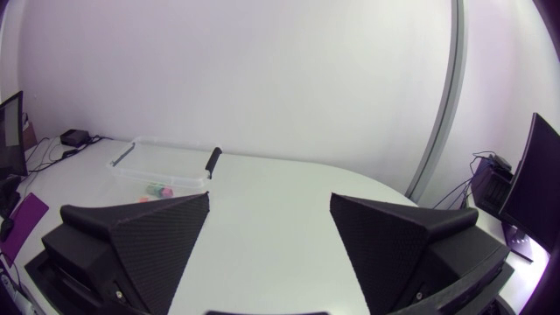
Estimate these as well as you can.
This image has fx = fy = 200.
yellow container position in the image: Not found.
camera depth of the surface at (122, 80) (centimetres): 69.5
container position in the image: (166, 162)
